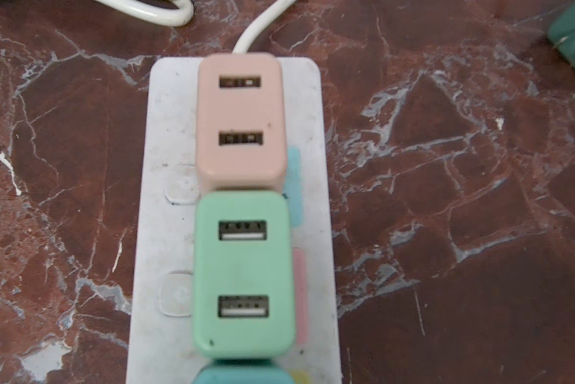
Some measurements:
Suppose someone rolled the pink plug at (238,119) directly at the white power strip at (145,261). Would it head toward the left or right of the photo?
left
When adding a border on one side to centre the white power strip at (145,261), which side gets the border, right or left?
left
